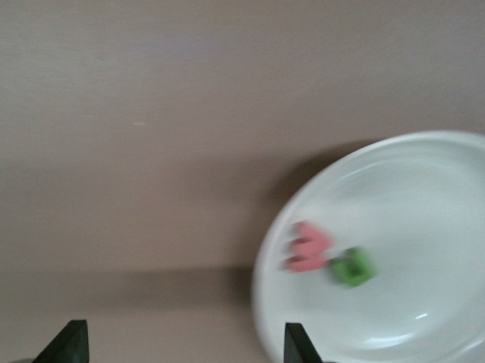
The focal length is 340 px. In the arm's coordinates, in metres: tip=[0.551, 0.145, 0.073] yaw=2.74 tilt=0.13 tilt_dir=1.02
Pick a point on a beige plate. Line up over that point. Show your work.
Beige plate: pixel (416, 345)
Where the gripper would land: (196, 265)
Offset right in the picture: about 0.165 m
Offset up in the picture: about -0.067 m
Picture right, in the arm's axes = (cos(yaw), sin(yaw)) = (cos(2.74), sin(2.74)) = (-0.920, 0.391)
Picture up, in the arm's axes = (-sin(yaw), cos(yaw)) = (-0.391, -0.920)
Move = offset right * picture right + offset up * picture up = 0.165 * (-0.920, 0.391) + (-0.067) * (-0.391, -0.920) = (-0.126, 0.126) m
Target = tip + move = (0.551, 0.145) + (-0.126, 0.126) = (0.425, 0.271) m
Length of the move = sqrt((-0.126)^2 + 0.126^2) = 0.178 m
Lined up before the move (within 0.02 m)? 0.178 >= 0.02, so no
